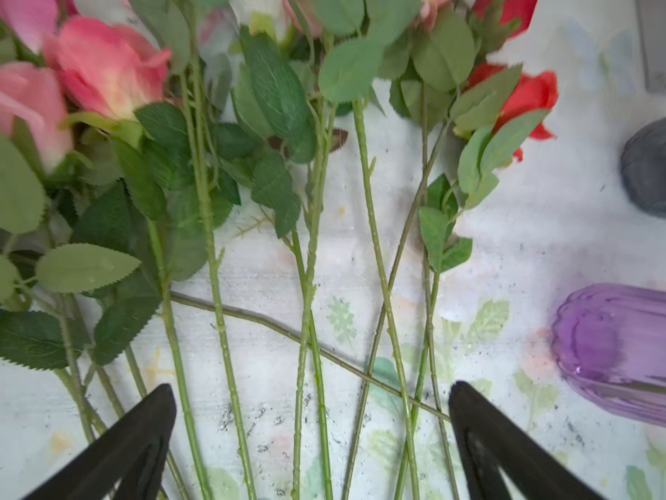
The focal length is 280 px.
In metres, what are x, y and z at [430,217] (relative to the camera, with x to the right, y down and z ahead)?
(0.077, -0.025, 0.227)

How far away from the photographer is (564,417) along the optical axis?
0.281 meters

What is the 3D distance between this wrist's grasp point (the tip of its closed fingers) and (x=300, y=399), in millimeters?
120

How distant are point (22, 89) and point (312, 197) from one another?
0.533 feet

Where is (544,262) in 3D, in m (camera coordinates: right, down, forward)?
(0.209, 0.011, 0.292)

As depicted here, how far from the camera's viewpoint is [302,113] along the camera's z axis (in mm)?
178

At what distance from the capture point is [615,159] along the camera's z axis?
0.335m

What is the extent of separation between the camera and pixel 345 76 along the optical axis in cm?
18.4

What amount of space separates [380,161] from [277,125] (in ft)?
0.356

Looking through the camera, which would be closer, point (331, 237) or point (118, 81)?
point (118, 81)

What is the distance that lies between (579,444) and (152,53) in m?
0.463

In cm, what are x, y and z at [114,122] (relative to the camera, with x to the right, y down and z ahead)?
(-13.7, -7.5, 16.5)

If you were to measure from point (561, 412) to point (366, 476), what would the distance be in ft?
0.650

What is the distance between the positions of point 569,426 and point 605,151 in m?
0.277

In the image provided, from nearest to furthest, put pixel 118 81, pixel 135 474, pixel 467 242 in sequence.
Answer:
pixel 135 474
pixel 118 81
pixel 467 242

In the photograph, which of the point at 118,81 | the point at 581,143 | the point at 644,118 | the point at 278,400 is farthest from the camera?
the point at 644,118

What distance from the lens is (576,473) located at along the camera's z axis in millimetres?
279

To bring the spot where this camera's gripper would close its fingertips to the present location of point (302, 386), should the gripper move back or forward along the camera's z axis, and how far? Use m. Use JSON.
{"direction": "forward", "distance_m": 0.108}

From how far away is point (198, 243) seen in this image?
0.653ft

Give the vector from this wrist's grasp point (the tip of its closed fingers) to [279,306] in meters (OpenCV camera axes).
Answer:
(-0.036, -0.007, 0.121)

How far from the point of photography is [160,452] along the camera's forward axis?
85mm

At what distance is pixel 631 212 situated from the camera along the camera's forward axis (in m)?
0.333

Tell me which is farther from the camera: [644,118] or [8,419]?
[644,118]

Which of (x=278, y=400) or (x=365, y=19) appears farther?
(x=278, y=400)

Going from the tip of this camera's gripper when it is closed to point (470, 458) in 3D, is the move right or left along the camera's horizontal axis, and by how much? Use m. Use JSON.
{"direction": "right", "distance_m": 0.048}

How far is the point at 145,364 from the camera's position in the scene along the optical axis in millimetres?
188

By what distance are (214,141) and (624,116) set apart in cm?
46.0
